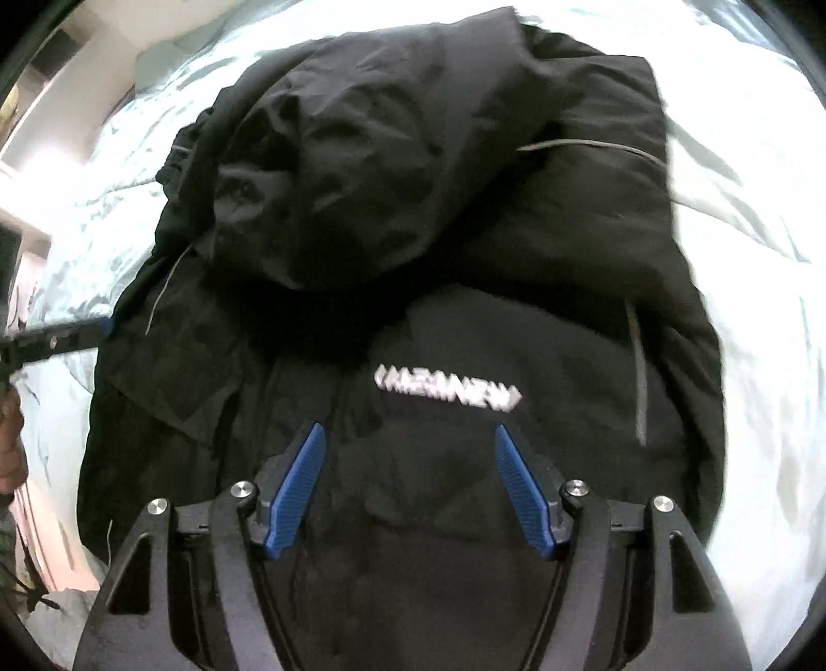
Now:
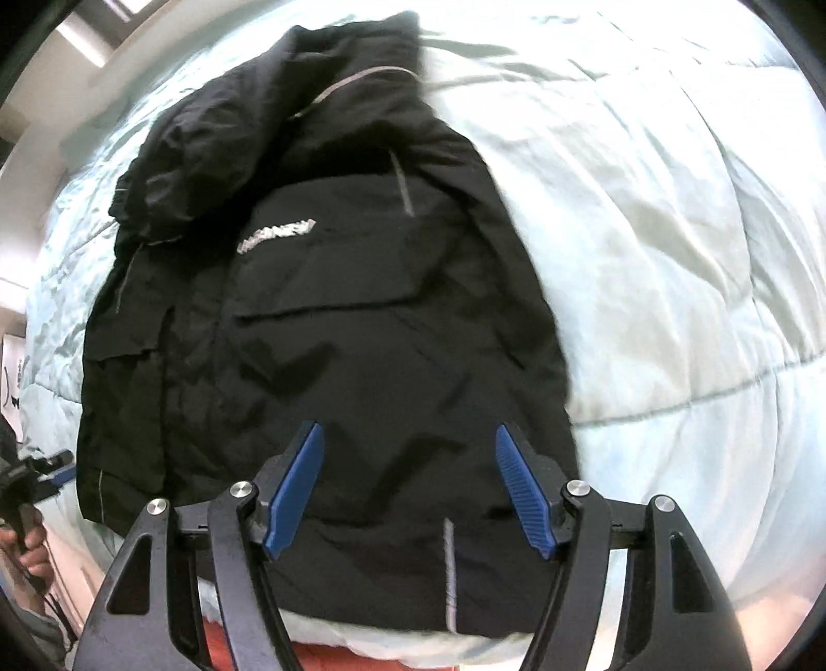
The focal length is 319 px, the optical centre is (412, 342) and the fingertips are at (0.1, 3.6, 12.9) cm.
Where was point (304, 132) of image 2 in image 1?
[527, 211]
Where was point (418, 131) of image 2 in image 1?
[680, 307]
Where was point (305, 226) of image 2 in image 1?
[504, 397]
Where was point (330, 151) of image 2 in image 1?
[562, 274]
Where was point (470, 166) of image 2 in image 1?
[716, 403]
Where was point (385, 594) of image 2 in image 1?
out of view
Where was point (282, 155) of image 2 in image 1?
[482, 232]
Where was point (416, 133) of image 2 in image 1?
[677, 308]
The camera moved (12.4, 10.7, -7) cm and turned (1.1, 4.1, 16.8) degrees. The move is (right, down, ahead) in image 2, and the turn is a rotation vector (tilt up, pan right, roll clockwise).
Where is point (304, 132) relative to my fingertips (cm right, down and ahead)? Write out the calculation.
Same point in image 1: (527, 211)
Lens distortion: too large to triangulate
Depth by eye ~ 22.4 cm
Right of the camera ~ -9.5 cm
Down from the camera ~ -18.4 cm
Offset = (right, down, depth) - fingertips = (-9.5, -18.4, 22.4) - (0.1, 3.6, 12.9) = (-9.6, -22.0, 9.5) cm
Between the fingers? no
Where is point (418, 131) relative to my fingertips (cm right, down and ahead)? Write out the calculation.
Same point in image 1: (680, 307)
Lens distortion: too large to triangulate
Depth by eye ~ 20.7 cm
Right of the camera ~ 0.5 cm
Down from the camera ~ -16.2 cm
Offset = (right, down, depth) - fingertips = (0.5, -16.2, 20.7) - (0.1, 3.6, 12.9) = (0.4, -19.8, 7.8) cm
Between the fingers? no
